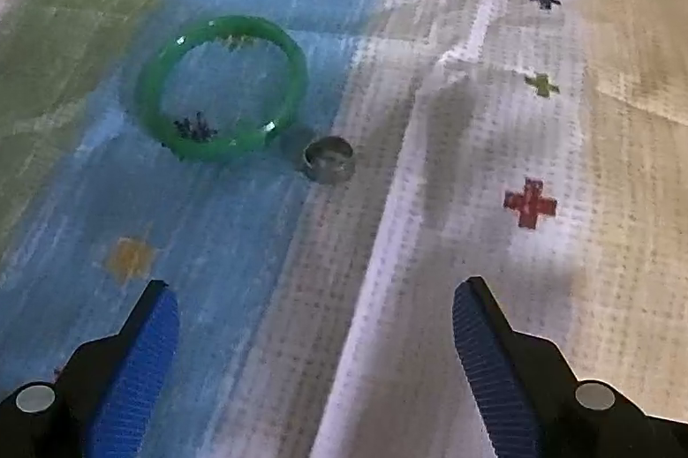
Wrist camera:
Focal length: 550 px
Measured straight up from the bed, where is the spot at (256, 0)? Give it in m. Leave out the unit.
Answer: 0.000
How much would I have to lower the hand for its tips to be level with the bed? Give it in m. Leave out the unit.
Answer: 0.052
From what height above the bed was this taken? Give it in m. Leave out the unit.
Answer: 0.182
